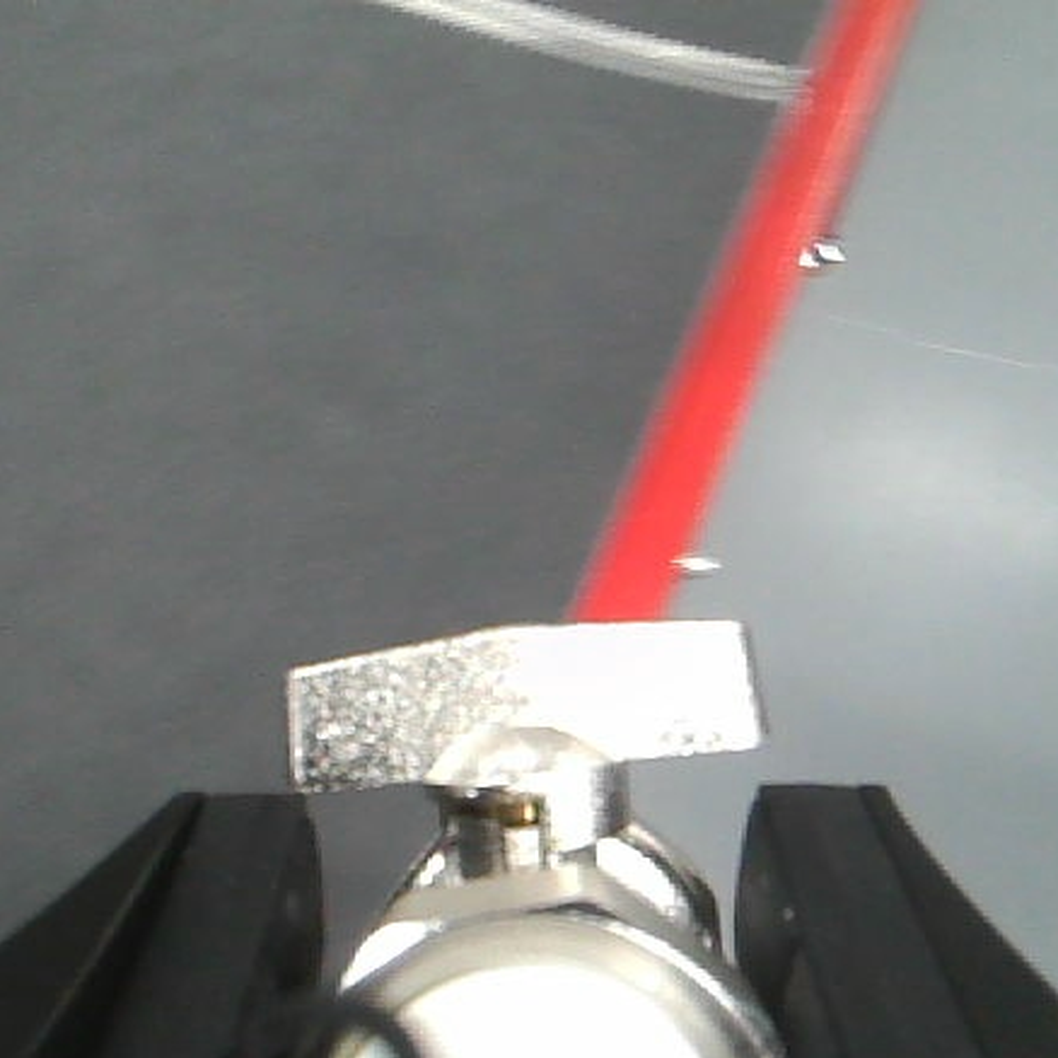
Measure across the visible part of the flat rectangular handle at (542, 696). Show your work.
Physical span ≈ 5.7 cm
Edges: (288, 721), (752, 676)
Span in pixels = √((752 − 288)² + (721 − 676)²) = 466 px
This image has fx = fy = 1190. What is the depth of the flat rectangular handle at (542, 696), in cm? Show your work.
Depth = focal length × physical span / span in pixels = 1190 × 5.7 / 466 = 14.6 cm
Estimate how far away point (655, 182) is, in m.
0.60
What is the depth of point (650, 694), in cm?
14.2
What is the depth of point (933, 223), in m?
1.53
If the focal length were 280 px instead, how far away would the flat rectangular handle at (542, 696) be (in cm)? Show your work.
Depth = focal length × physical span / span in pixels = 280 × 5.7 / 466 = 3.4 cm
